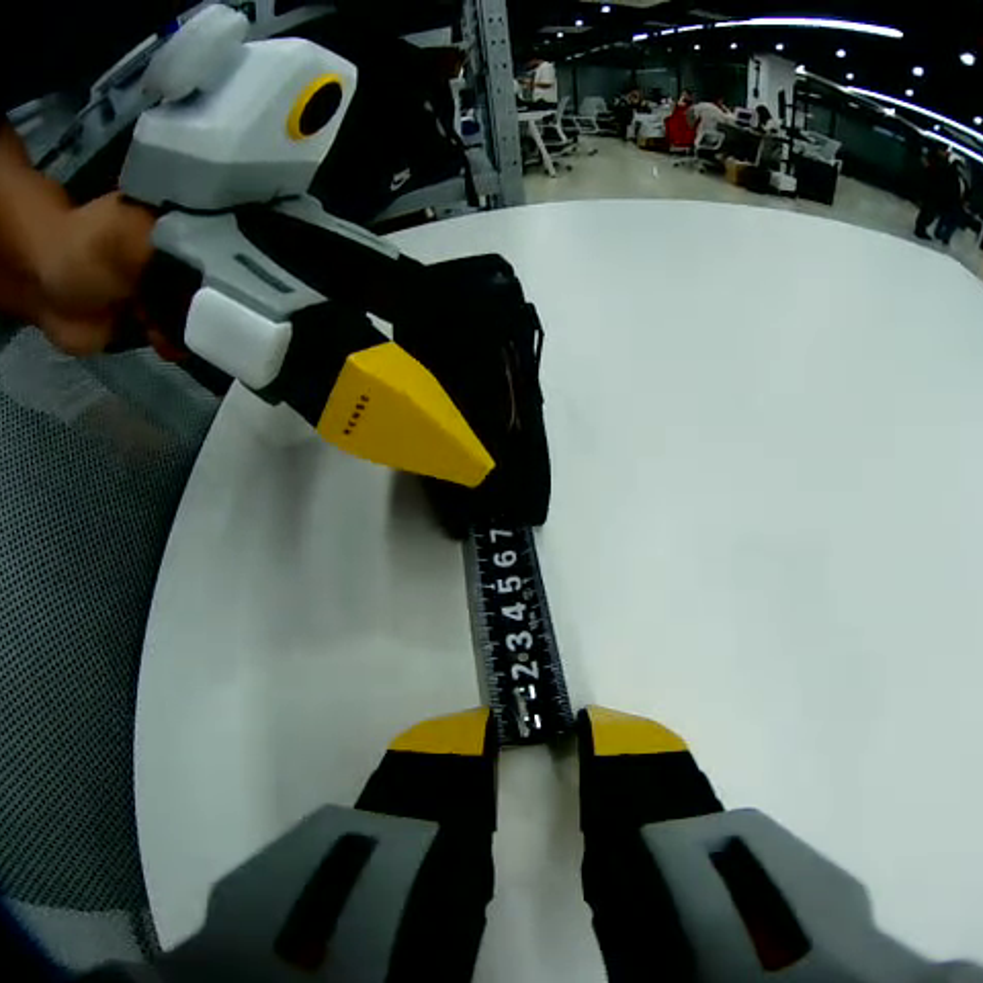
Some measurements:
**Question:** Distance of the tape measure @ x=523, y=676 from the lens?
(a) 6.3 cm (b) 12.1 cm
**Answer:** (b) 12.1 cm

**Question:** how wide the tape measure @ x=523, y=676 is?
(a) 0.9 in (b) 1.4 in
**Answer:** (a) 0.9 in

